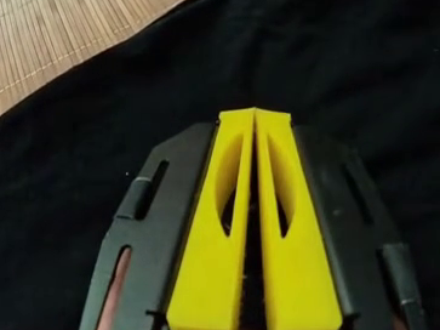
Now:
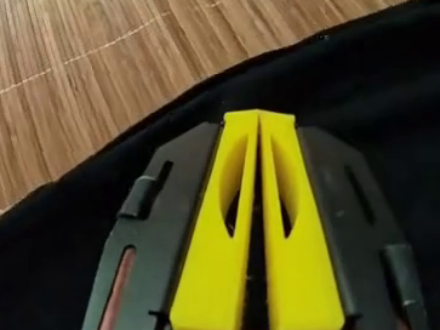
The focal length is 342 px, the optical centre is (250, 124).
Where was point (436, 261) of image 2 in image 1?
[417, 76]
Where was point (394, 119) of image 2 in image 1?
out of view
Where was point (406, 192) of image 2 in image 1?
[375, 24]
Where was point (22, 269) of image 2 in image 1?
[46, 101]
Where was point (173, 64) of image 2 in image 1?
out of view
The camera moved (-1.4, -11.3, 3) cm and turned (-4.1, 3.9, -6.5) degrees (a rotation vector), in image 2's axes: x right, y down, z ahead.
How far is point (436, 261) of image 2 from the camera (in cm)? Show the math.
Match in image 1: (417, 76)
Lens distortion: too large to triangulate
Depth ≈ 17.4 cm
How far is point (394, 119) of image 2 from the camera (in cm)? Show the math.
Match in image 1: out of view, so can't triangulate
Depth ≈ 20.2 cm
